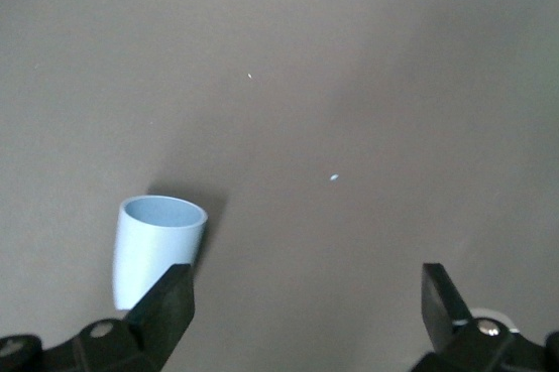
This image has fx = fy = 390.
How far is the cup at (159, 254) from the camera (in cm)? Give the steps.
Physical span ≈ 7.8 cm
Endpoints: (114, 249), (195, 258)
Apparent span = √((195 - 114)² + (258 - 249)²) = 81 px
Distance from the camera = focal length · physical span / apparent span = 390 · 7.8 / 81 = 37.6 cm
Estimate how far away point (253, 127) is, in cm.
43.6
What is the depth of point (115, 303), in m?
0.418
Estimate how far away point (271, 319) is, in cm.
45.9
